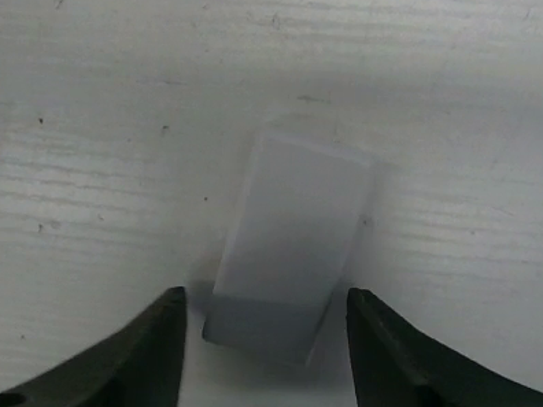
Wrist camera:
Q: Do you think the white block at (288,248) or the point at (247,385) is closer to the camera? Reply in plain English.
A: Of the point at (247,385) and the white block at (288,248), the one nearer the lens is the white block at (288,248).
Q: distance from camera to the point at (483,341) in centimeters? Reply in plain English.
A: From the viewpoint of this photo, the point at (483,341) is 14.9 cm away.
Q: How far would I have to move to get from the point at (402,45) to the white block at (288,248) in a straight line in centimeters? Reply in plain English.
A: Straight-line distance, the point at (402,45) to the white block at (288,248): 5.7 cm.
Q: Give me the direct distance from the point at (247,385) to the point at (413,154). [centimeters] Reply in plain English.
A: The actual distance between the point at (247,385) and the point at (413,154) is close to 8.1 cm.
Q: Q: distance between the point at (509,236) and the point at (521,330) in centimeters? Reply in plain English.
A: The distance separating the point at (509,236) and the point at (521,330) is roughly 2.8 cm.
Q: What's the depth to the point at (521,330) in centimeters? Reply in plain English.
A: Looking through the camera, the point at (521,330) is about 14.8 cm away.
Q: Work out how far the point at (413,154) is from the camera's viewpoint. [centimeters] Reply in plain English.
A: Measured from the camera, the point at (413,154) is 13.8 cm away.
